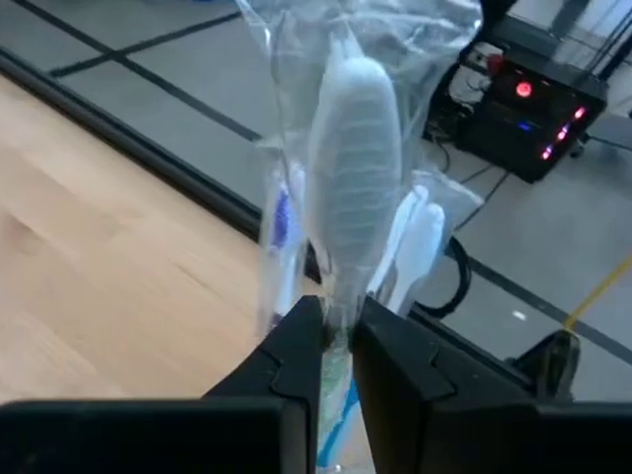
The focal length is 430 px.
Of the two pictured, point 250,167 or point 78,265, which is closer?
point 78,265

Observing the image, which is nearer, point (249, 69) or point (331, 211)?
point (331, 211)

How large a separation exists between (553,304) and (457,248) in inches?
25.91

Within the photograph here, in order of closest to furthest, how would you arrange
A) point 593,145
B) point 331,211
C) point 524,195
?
point 331,211, point 524,195, point 593,145

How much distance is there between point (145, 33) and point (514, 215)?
6.920 feet

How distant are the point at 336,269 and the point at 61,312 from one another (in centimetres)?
27.3

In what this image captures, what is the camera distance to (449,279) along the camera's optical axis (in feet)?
5.02

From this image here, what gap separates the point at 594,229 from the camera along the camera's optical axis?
211.5 centimetres

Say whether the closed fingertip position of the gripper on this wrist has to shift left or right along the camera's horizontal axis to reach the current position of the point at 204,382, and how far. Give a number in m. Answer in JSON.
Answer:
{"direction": "left", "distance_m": 0.079}

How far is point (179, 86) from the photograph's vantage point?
2002mm

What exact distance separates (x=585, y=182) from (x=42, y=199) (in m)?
2.67

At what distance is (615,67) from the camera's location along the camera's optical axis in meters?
2.45

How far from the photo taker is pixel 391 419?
7.3 centimetres

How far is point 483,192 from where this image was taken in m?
2.07

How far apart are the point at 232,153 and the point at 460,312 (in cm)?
108.5

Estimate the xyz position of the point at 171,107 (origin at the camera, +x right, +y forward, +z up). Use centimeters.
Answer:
(-64.8, 187.3, 58.1)

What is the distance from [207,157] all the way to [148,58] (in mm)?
800

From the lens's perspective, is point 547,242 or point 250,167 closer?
point 250,167

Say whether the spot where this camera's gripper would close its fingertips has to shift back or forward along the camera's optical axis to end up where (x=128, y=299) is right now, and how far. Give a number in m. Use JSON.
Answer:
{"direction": "forward", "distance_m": 0.195}

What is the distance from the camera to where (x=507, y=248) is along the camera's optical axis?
1839 millimetres

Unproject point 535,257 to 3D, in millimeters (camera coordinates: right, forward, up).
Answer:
(925, 1850, -87)

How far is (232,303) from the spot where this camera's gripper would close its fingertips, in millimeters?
228

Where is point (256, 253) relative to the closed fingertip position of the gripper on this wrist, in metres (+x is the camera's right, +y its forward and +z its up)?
(-0.056, 0.253, 0.005)

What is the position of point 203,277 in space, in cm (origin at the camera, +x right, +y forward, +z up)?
(-9.0, 33.3, -3.2)

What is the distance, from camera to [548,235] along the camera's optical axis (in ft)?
6.50

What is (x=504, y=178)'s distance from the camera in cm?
221.0

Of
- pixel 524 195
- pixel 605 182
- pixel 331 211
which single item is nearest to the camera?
pixel 331 211
